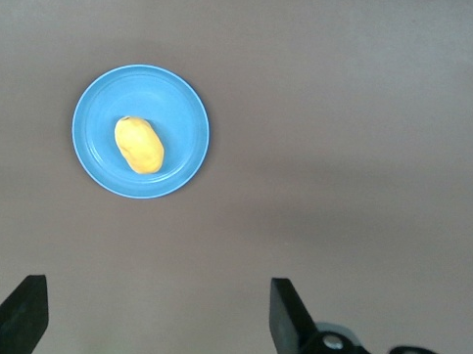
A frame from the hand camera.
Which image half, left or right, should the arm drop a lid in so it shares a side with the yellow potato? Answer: Left.
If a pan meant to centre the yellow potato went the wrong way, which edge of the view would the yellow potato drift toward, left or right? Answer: Left.
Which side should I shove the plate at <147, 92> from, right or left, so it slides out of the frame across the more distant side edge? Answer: Left.
